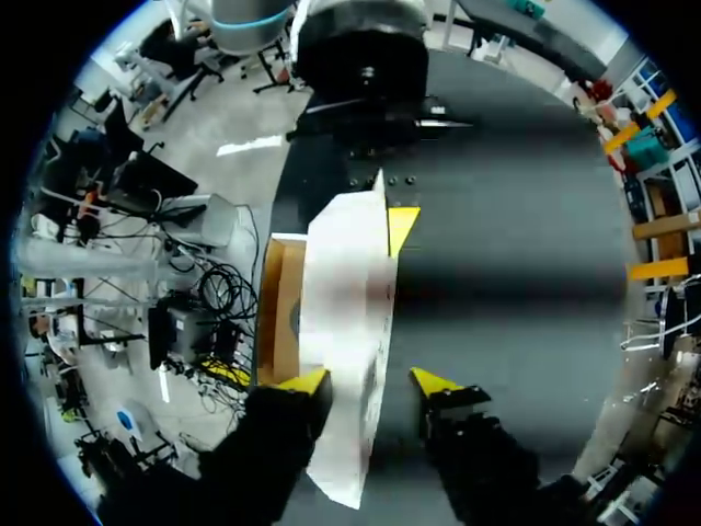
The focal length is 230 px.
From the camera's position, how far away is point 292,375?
0.273 metres

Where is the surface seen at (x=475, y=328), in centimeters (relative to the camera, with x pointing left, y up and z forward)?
(-14.0, -6.0, 26.5)

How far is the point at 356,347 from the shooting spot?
124mm

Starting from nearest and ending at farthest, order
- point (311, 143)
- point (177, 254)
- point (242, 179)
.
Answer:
point (311, 143) → point (177, 254) → point (242, 179)

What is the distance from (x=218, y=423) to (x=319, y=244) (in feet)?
5.388

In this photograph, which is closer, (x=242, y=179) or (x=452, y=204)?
(x=452, y=204)

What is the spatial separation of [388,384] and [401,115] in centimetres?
27.8

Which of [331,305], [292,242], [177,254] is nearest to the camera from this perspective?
[331,305]

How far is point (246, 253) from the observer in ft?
3.206

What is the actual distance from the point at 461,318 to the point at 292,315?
0.697ft

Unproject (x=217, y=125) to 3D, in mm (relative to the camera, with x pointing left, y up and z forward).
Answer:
(1174, 1229, 1207)

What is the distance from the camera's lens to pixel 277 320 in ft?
0.917

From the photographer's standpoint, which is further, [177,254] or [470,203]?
[177,254]

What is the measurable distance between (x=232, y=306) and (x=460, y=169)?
106.5 cm

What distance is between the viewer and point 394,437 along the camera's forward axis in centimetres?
26.2

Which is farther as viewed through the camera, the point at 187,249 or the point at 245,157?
the point at 245,157

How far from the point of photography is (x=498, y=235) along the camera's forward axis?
270 millimetres

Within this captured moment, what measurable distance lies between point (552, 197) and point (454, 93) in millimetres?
251

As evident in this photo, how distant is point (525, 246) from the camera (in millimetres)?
267

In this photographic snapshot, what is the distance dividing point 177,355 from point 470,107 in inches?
51.75

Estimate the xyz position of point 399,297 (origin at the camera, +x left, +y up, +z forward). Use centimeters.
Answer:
(-4.0, -2.0, 27.4)

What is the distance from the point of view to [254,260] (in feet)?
3.193

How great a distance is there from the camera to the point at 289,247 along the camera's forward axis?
0.904 ft
